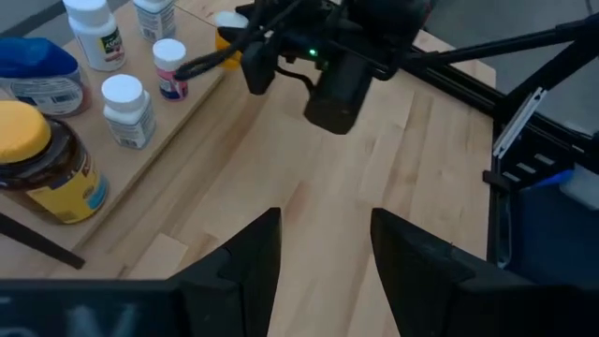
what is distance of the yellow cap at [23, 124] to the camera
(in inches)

~8.8 in

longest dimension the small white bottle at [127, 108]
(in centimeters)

~8.8 cm

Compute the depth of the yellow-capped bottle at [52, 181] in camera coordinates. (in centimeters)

~24.8 cm

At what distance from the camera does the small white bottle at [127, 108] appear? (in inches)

~12.7 in

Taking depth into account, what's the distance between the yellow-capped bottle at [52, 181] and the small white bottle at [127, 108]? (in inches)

~4.3 in

